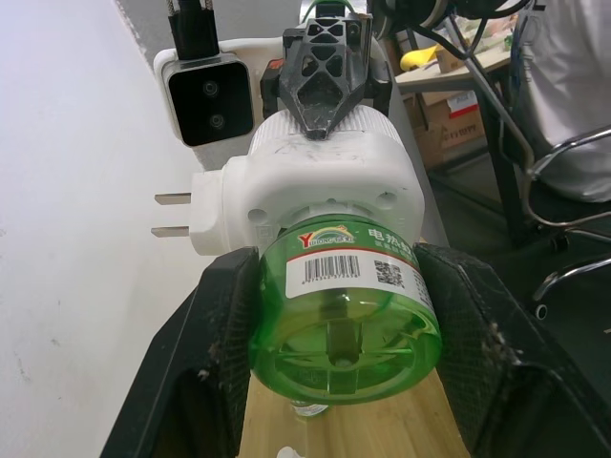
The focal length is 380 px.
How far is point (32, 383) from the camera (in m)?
0.22
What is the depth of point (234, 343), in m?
0.07
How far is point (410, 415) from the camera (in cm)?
29.8
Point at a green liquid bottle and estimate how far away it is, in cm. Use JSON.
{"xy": [347, 334], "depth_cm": 7.3}
